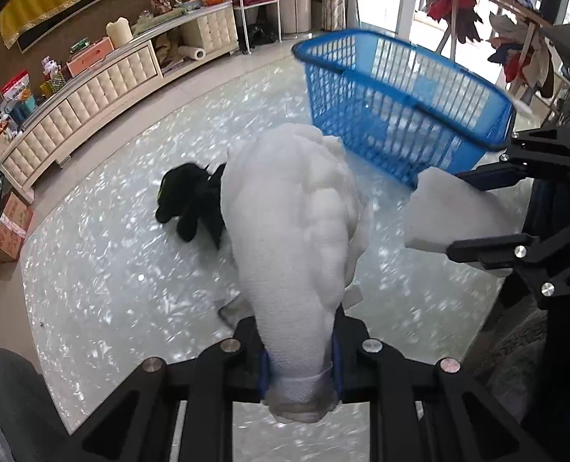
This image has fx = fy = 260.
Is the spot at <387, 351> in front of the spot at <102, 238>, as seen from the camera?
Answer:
Yep
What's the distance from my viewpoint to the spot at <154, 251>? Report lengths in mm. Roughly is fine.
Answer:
283 millimeters from the camera.
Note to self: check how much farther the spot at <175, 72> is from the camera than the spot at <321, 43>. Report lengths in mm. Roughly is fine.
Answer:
996 millimeters behind.
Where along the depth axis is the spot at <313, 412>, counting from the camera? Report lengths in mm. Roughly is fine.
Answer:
Approximately 83 millimeters.
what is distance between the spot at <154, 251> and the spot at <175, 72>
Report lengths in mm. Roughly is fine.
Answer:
About 1500 millimeters.
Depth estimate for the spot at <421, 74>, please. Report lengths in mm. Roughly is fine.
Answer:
I'd estimate 293 millimeters.
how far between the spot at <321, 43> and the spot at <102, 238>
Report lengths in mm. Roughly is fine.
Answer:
Around 401 millimeters.
